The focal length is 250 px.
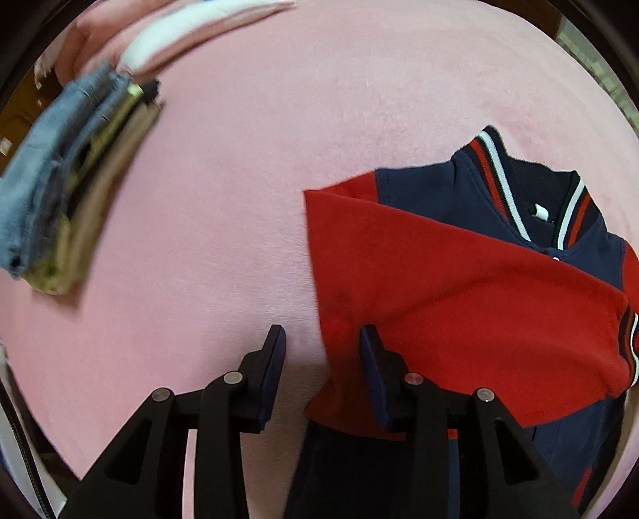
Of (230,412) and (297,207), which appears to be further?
(297,207)

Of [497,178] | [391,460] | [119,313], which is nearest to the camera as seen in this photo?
[391,460]

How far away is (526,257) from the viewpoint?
0.10 metres

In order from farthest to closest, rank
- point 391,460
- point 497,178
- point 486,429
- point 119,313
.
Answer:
point 119,313
point 497,178
point 391,460
point 486,429

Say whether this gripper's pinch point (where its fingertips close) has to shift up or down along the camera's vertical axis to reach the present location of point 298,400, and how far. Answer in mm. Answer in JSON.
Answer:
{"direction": "down", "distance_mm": 32}

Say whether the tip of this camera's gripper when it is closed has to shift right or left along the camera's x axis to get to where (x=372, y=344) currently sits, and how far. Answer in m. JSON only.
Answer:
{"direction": "right", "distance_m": 0.022}

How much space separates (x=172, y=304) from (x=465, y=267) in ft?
0.57

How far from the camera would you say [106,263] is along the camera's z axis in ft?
0.55

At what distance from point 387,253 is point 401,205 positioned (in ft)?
0.10

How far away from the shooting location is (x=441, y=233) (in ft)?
0.36

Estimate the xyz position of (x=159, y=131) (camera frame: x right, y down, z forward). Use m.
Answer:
(-0.185, -0.164, 0.209)

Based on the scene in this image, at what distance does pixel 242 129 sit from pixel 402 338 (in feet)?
0.63

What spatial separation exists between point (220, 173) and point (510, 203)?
202 mm

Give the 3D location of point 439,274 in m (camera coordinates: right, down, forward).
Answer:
(0.057, 0.001, 0.107)

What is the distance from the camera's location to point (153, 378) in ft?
0.42

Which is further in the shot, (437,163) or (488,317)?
(437,163)

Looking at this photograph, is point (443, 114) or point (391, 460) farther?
point (443, 114)

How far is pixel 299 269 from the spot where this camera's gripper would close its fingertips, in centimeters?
3.7

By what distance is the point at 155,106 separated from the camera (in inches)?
8.65

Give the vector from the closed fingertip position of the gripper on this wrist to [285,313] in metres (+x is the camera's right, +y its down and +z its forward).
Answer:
(-0.017, -0.013, -0.005)

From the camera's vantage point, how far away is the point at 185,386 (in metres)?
0.12

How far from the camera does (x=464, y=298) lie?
4.15 inches

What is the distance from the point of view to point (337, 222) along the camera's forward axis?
4.88 inches

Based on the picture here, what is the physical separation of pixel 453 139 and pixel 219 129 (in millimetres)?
193

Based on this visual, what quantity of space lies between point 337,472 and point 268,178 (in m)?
0.18

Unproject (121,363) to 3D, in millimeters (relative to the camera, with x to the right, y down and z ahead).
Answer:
(-152, 72, 135)

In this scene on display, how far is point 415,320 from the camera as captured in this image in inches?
4.21
